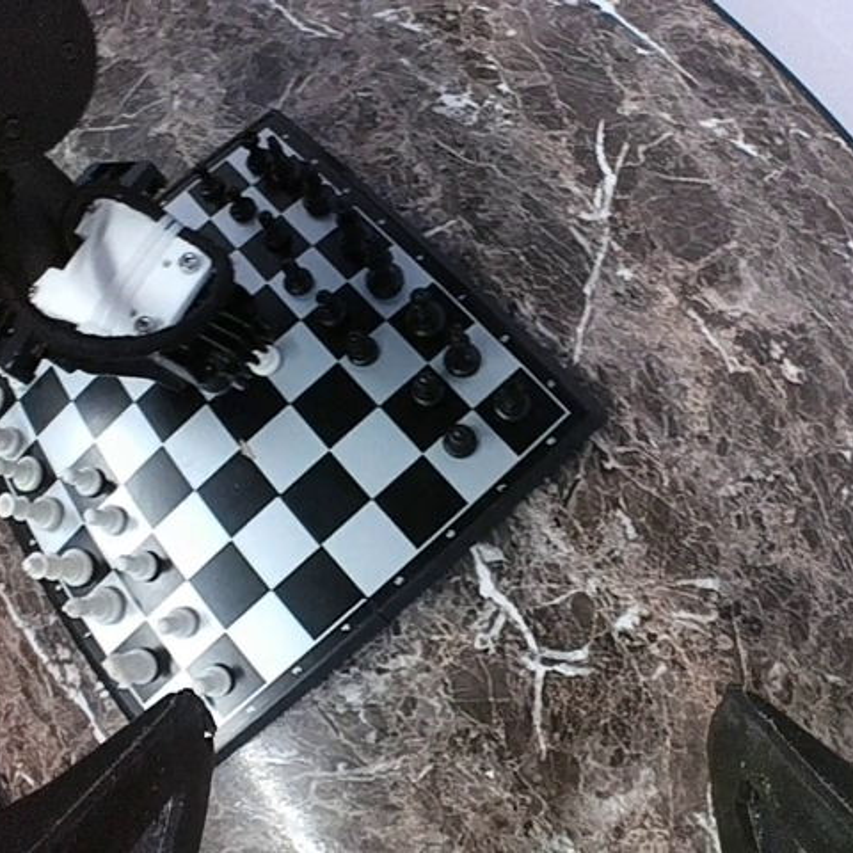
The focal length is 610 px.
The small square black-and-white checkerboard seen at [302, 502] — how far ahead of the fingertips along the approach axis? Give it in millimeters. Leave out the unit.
175

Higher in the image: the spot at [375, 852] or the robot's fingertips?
the robot's fingertips

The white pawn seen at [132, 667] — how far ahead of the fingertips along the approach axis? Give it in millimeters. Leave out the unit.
110

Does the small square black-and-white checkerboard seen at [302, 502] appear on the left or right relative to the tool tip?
left

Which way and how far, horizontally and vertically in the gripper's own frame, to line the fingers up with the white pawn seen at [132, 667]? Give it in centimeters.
left: 15.5, down: 12.1

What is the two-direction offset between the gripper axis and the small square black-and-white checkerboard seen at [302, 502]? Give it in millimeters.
left: 74, down: 65

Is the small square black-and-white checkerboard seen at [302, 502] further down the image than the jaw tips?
no

